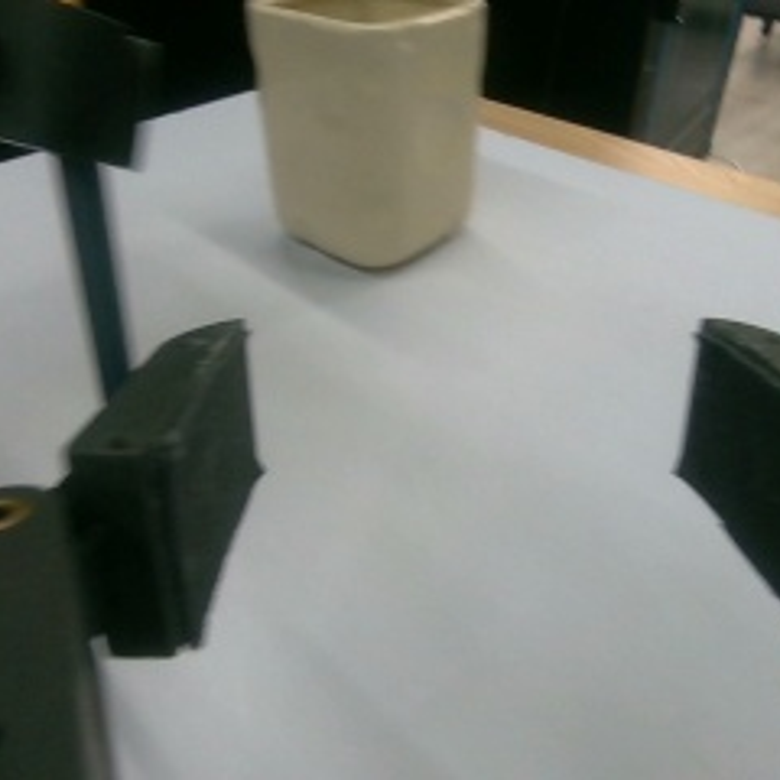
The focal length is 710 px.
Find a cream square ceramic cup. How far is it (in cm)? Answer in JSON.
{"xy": [368, 63], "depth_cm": 26.8}
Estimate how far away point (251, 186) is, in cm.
41.1
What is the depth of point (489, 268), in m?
0.34
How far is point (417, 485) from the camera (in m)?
0.23
